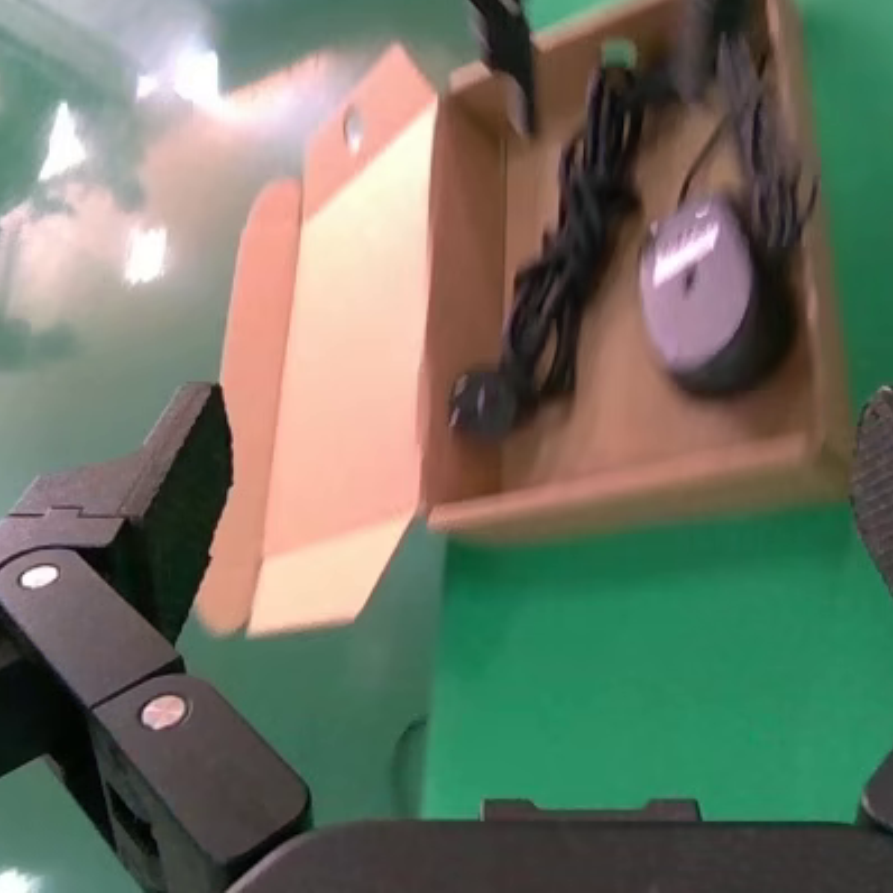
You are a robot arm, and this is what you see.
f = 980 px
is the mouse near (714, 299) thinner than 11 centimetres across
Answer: Yep
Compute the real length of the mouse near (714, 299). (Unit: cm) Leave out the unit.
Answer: 7.9
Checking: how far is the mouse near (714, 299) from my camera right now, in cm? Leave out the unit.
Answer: 39.2
